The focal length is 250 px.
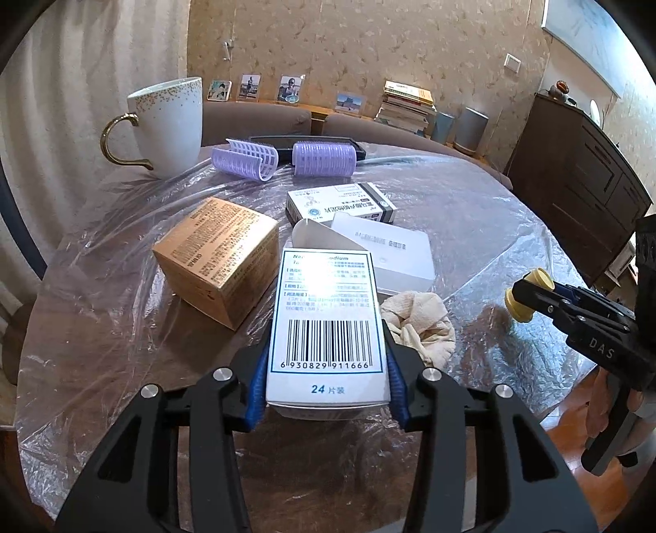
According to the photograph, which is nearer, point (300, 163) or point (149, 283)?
point (149, 283)

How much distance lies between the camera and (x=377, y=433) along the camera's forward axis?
11.4 centimetres

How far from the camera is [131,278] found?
0.498 feet

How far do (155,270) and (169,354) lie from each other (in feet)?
0.236

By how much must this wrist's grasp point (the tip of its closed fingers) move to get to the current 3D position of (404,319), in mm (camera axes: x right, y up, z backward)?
(46, 5, -11)

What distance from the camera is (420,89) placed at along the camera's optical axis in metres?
0.962

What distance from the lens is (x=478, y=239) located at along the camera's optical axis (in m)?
0.248

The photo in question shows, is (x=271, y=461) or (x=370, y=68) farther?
(x=370, y=68)

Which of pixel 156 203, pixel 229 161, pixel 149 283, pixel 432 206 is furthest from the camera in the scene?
pixel 432 206

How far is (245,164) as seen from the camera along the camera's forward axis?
0.236 meters

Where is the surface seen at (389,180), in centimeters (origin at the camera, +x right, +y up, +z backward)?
(8.0, 11.1, -29.8)

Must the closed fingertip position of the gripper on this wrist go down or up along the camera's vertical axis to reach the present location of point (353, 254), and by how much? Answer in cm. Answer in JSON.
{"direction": "up", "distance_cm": 4.1}

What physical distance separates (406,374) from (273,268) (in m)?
0.111

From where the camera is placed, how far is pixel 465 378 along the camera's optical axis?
0.140 m

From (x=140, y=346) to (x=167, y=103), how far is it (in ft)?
0.723

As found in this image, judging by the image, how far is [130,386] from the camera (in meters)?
0.104

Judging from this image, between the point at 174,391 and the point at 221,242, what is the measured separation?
0.265 ft

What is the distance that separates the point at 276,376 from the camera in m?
0.082

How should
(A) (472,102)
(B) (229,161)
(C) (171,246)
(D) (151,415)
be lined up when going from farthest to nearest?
(A) (472,102) → (B) (229,161) → (C) (171,246) → (D) (151,415)

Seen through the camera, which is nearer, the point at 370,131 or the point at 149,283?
the point at 149,283

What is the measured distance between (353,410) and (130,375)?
0.132 m

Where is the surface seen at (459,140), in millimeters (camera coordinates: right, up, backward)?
(675, 648, -1031)

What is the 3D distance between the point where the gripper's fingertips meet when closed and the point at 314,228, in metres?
0.058

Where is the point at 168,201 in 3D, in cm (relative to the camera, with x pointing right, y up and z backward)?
(-16.1, 6.9, -21.6)

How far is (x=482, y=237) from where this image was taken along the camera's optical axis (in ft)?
0.831

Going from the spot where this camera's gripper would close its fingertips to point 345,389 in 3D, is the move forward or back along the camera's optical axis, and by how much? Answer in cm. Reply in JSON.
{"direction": "back", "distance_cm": 5.0}

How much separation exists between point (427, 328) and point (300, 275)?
8.3cm
